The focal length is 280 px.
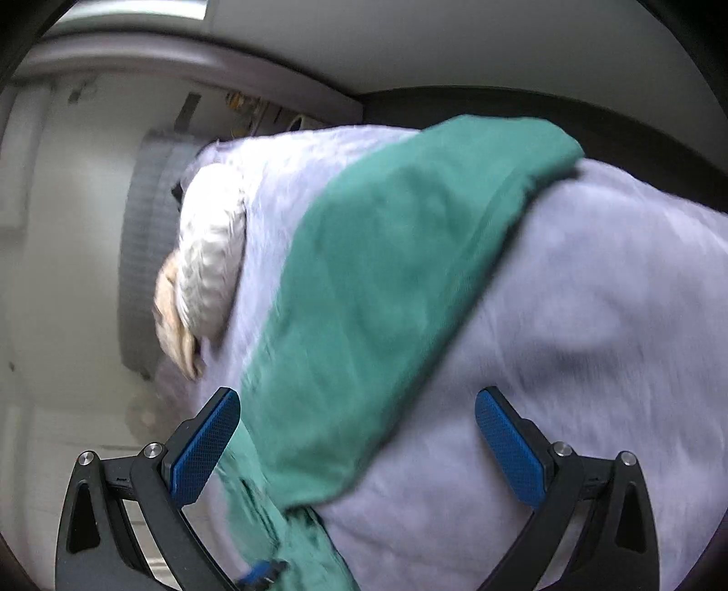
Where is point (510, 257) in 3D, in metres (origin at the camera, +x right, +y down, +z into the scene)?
(0.073, -0.025, 0.118)

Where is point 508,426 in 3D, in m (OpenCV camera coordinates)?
(0.052, 0.041, 0.082)

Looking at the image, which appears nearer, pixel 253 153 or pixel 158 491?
pixel 158 491

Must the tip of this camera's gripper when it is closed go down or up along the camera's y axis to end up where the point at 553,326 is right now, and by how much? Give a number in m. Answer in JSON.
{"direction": "up", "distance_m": 0.029}

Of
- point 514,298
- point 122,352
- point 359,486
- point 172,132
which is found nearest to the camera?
point 514,298

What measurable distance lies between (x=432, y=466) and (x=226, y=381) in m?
0.496

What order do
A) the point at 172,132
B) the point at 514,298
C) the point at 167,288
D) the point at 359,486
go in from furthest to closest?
the point at 172,132 → the point at 167,288 → the point at 359,486 → the point at 514,298

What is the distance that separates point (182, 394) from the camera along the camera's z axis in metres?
1.247

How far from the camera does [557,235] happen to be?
0.327ft

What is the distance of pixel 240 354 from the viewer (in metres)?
0.449

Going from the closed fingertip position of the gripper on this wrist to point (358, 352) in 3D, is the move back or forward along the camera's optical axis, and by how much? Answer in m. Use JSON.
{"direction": "forward", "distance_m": 0.050}

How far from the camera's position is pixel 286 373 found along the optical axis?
0.822 ft

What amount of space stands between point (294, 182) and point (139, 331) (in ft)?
6.206

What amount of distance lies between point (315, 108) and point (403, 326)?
1.425 metres

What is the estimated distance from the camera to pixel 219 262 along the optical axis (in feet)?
1.395

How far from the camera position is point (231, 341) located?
49.4 cm

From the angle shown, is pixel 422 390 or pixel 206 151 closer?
pixel 422 390

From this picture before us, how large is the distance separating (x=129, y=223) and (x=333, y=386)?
5.730ft

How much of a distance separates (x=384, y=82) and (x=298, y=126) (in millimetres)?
511

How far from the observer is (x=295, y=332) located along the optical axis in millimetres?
244

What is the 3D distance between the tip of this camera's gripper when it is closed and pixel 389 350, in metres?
0.035

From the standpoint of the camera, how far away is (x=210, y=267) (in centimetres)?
41.9

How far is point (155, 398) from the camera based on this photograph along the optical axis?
1796 mm

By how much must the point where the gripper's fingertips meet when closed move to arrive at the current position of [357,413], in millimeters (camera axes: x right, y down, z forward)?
(-2, 31, 44)

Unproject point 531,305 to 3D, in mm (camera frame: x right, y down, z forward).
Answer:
(78, -1, 108)

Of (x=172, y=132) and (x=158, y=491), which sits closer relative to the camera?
(x=158, y=491)

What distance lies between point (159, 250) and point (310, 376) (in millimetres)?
1638
